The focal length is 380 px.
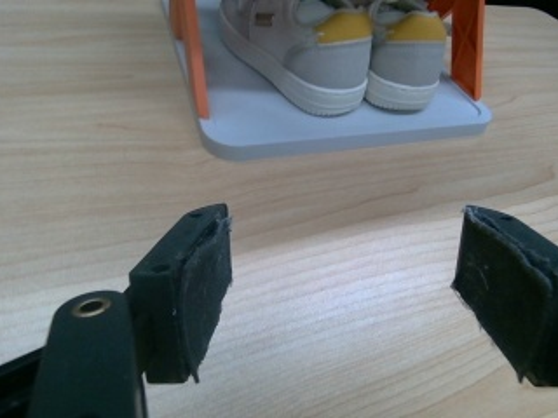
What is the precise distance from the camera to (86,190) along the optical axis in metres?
0.22

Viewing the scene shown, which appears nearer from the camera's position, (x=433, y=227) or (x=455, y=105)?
(x=433, y=227)

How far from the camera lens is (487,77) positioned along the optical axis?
1.257 feet

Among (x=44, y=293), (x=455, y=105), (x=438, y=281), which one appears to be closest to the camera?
(x=44, y=293)

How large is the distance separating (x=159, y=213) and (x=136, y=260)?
0.03 metres

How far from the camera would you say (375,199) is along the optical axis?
0.24m

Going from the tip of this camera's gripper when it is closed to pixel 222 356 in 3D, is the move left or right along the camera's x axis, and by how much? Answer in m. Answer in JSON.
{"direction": "left", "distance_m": 0.043}

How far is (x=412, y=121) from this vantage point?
0.939 feet

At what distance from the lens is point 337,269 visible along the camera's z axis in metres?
0.20

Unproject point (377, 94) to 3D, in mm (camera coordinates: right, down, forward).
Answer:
(75, -87, 282)

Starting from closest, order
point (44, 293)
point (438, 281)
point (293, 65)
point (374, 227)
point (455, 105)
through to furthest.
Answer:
point (44, 293)
point (438, 281)
point (374, 227)
point (293, 65)
point (455, 105)

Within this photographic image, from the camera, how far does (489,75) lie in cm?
38.6

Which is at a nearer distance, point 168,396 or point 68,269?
point 168,396

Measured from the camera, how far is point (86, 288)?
0.18 meters

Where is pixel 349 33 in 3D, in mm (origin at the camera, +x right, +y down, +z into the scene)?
(46, -113, 241)

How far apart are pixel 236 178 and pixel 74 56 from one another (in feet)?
0.58

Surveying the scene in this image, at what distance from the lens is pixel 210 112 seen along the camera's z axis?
0.856 feet

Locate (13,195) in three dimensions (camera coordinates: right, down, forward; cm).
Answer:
(-13.8, -0.7, 20.7)

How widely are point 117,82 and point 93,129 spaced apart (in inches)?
2.24

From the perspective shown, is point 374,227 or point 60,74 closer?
point 374,227

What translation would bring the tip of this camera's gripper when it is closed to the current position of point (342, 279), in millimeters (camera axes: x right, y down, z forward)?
(15, 29, 84)

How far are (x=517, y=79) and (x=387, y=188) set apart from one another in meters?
0.27

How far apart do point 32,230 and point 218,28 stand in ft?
0.80

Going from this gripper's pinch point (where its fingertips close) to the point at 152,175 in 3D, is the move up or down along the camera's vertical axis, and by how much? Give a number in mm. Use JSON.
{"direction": "up", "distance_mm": 28}

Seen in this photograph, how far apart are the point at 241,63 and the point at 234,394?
0.825 feet

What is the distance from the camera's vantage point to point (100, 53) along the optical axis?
0.31m

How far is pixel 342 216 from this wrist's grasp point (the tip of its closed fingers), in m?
0.12
